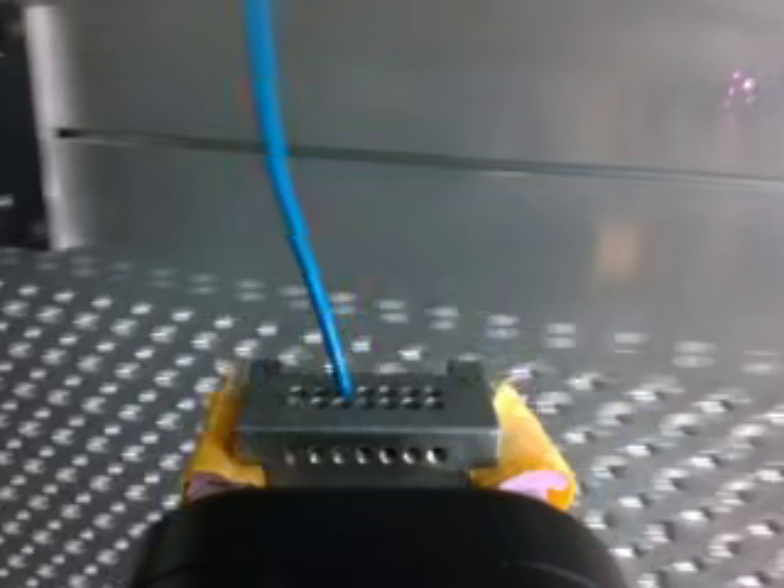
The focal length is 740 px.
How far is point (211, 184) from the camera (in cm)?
28.3
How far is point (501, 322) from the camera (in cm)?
25.5
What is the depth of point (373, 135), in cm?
25.5
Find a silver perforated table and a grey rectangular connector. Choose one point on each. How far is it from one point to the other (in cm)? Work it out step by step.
Silver perforated table: at (689, 368), depth: about 23.6 cm
Grey rectangular connector: at (368, 410), depth: about 11.7 cm
Gap in the image plane: about 10.5 cm
Depth gap = 23.6 - 11.7 = 11.9 cm
Straight-line distance = sqrt(gap in the image plane^2 + depth gap^2) = sqrt(10.5^2 + 11.9^2) = 15.9 cm
